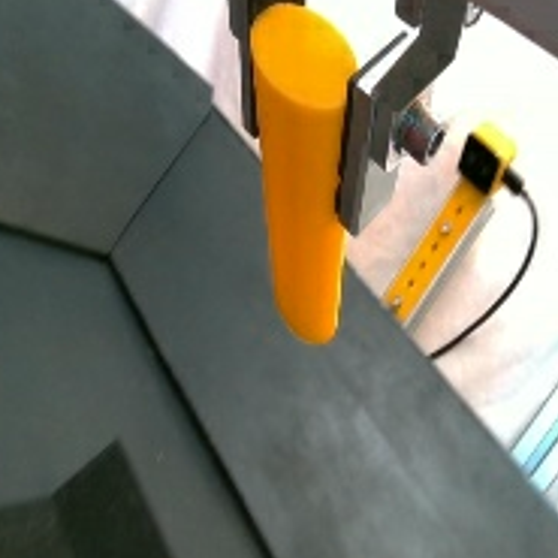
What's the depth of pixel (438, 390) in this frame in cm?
roughly 43.0 cm

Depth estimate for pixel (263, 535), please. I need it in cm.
roughly 35.6 cm

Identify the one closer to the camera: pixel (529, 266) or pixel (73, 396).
pixel (73, 396)

